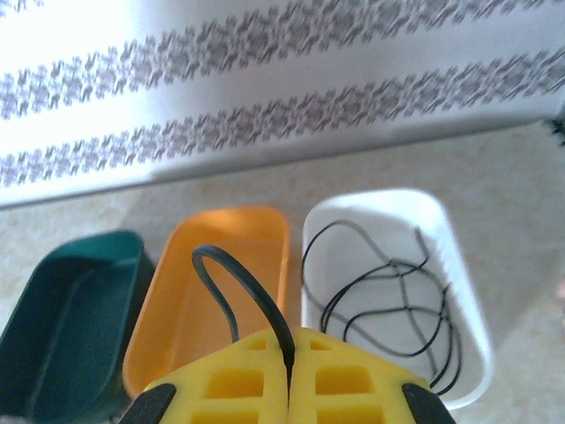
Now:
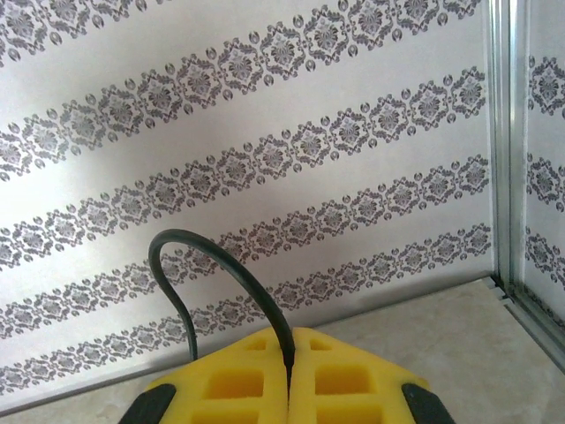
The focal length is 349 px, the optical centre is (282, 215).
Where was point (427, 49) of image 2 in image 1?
out of view
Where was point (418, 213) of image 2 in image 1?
[499, 18]
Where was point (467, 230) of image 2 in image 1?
[551, 53]
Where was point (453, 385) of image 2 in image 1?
[487, 219]
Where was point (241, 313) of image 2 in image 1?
[257, 127]
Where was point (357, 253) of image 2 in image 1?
[406, 66]
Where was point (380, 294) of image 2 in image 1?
[418, 127]
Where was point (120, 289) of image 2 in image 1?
[119, 76]
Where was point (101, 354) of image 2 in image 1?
[101, 157]
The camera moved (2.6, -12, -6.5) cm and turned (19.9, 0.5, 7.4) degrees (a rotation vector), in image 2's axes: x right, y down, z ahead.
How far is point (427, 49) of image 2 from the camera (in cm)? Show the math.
In image 1: out of view, so can't triangulate
Depth ~ 46.5 cm
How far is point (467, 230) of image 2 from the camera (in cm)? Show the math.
In image 1: (551, 53)
Lens distortion: small
Corrected for the turn = (551, 53) rotated by (-19.9, -0.5, -7.4) degrees = (506, 156)
Disparity in y = 156 - 230 = -74 px
Pixels from centre = 156 - 215 = -59 px
Depth = (focal length * move down - pixels from centre * move ahead) / disparity = (349 * (-12) - (-59) * (-6.5)) / (-74) = (-4188 - 383.5) / (-74) = -4571.5 / (-74) = 61.8 cm
